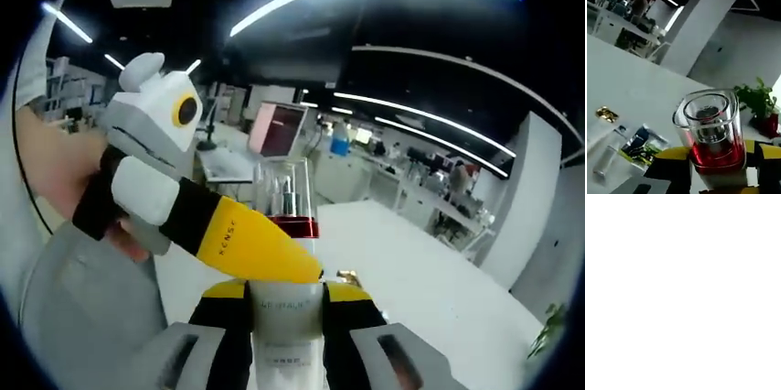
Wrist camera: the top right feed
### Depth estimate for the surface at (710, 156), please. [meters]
0.088 m

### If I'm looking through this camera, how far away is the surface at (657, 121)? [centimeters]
54.1 cm

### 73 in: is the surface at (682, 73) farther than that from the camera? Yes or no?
yes

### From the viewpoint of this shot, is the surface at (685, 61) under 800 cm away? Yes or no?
yes

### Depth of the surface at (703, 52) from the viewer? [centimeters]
404.5 cm

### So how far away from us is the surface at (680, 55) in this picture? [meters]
3.019 m

